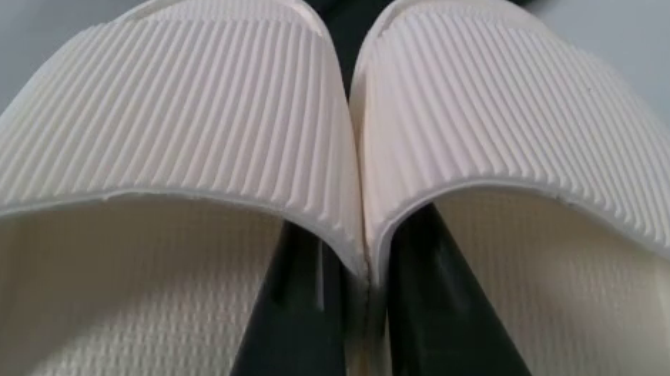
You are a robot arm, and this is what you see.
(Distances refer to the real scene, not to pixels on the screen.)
Query: How far do you reckon the point at (603, 43) is from the point at (492, 29)? Reply in plain English.
Result: It comes to 25.1 cm.
Query: How far do you reckon the point at (647, 57) is from the point at (662, 27)? Reply in plain English.
Result: It comes to 3.4 cm.
Query: How far do you reckon the point at (612, 50) is from the point at (655, 3)? Reply in plain English.
Result: It comes to 6.5 cm.
Query: How far into the scene is the point at (647, 57), counting from the camera? Reply in plain English.
Result: I'd estimate 33.4 cm.
Query: What is the depth value of the point at (492, 29)? Reply in plain English.
Result: The depth is 14.5 cm.
Query: Quick sanity check: the point at (612, 50) more than 20 cm out from the camera?
Result: Yes.
Query: Please report the distance between the lens and the point at (603, 43). Reply in plain English.
Result: It's about 34.1 cm away.
Query: Depth to the point at (662, 27), please. Reply in plain English.
Result: Close to 34.7 cm.
